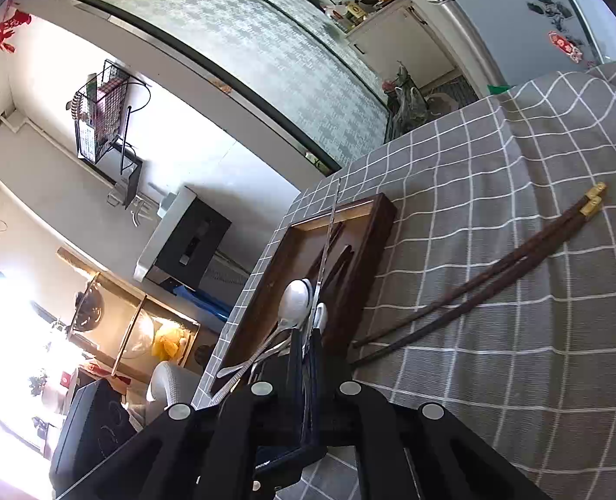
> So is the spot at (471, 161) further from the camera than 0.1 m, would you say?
Yes.
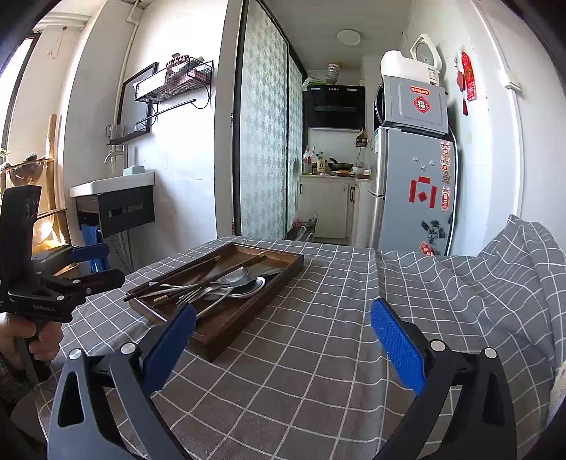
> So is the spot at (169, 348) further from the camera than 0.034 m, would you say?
Yes.
